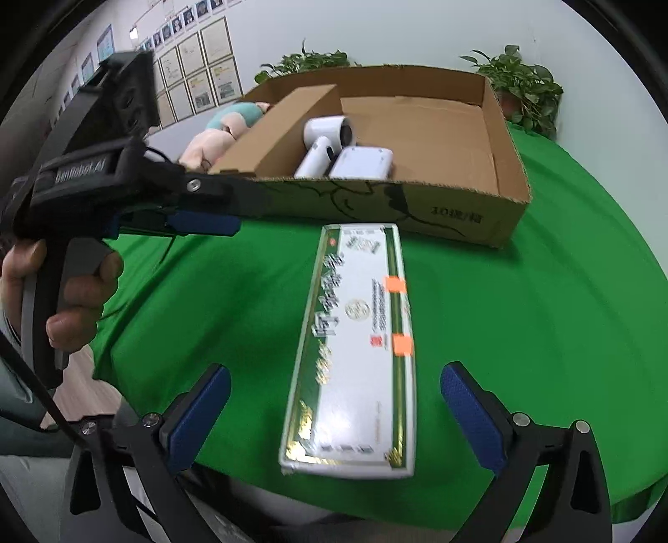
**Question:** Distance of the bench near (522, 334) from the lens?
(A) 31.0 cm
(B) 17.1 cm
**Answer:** B

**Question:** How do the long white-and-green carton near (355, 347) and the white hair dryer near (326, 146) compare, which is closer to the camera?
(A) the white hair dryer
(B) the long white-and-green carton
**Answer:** B

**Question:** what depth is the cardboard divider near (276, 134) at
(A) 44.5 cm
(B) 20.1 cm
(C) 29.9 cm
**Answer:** C

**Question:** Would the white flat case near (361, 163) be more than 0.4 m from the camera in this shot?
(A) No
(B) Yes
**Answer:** A

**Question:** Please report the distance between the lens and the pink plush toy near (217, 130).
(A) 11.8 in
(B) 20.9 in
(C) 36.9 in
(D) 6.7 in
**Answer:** A

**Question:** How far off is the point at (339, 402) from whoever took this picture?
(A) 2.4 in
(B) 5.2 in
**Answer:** B

